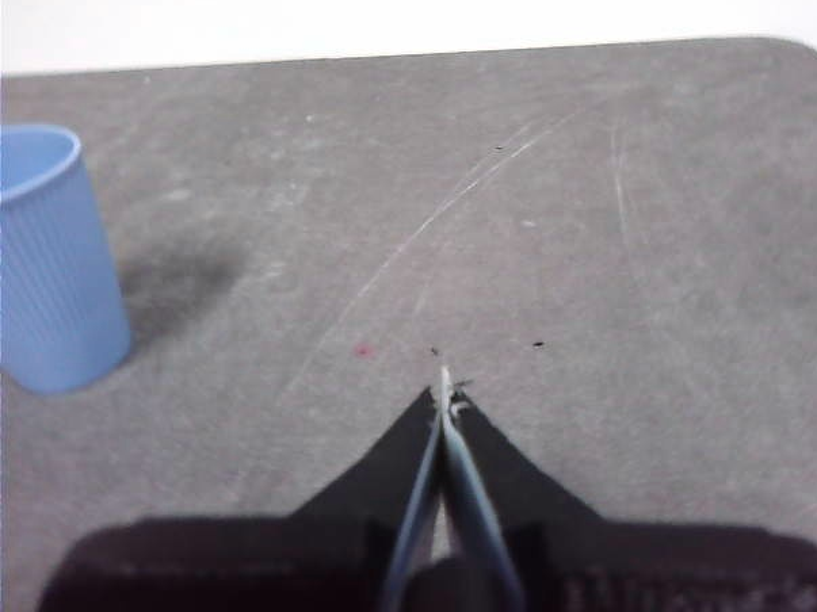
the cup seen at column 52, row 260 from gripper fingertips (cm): 21.0
